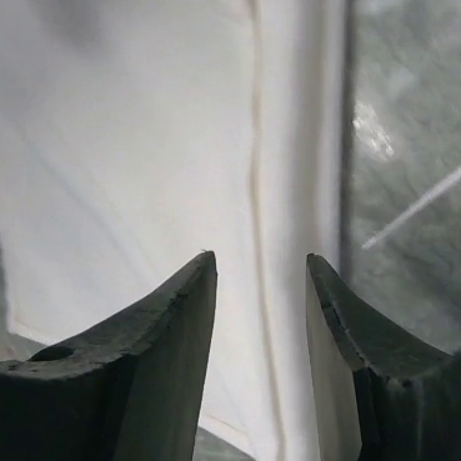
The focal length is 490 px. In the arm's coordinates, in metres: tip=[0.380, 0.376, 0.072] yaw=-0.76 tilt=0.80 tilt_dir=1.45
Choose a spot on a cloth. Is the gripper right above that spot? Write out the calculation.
Cloth: pixel (150, 58)
Where the gripper would land: (337, 221)
Gap right in the image ≈ -0.092 m
Gap up in the image ≈ 0.064 m
Image right, in the arm's axes = (cos(yaw), sin(yaw)) = (cos(-0.76), sin(-0.76)) = (0.725, -0.689)
Image up, in the arm's axes = (-sin(yaw), cos(yaw)) = (0.689, 0.725)
Move = gap right * image right + gap up * image up = -0.092 * (0.725, -0.689) + 0.064 * (0.689, 0.725) = (-0.023, 0.110) m
Target = tip + move = (0.380, 0.376) + (-0.023, 0.110) = (0.357, 0.486) m
Length of the move = sqrt((-0.023)^2 + 0.110^2) = 0.112 m
Lined up (within 0.02 m)? 0.112 >= 0.02, so no
